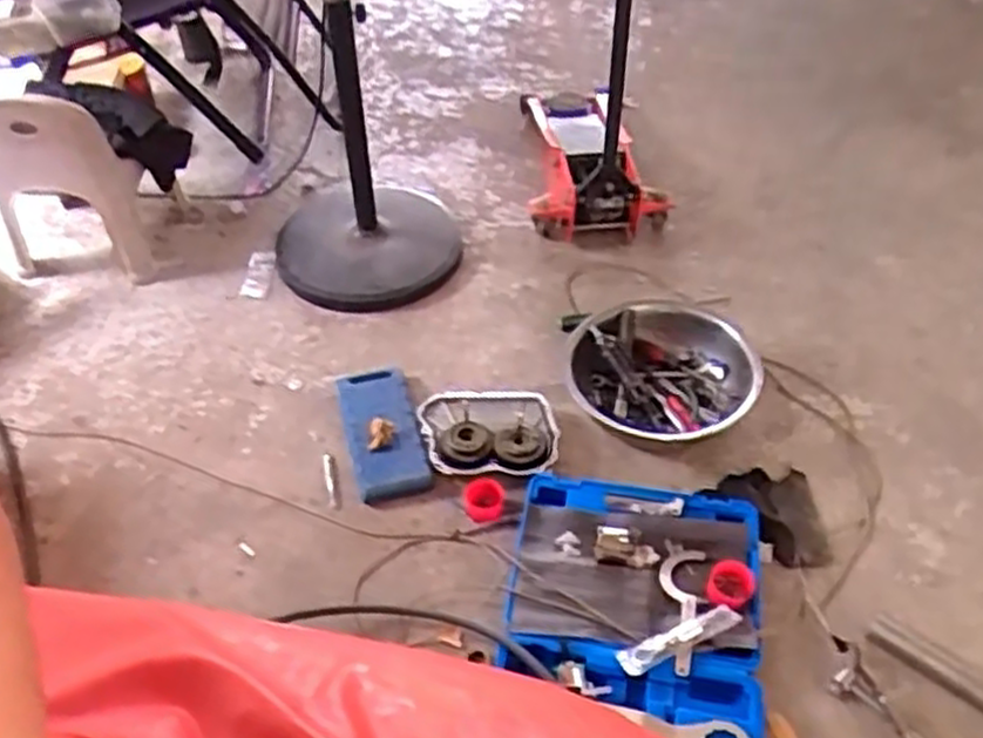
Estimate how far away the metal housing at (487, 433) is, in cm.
169.2
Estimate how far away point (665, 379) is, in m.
1.710
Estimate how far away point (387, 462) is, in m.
1.688
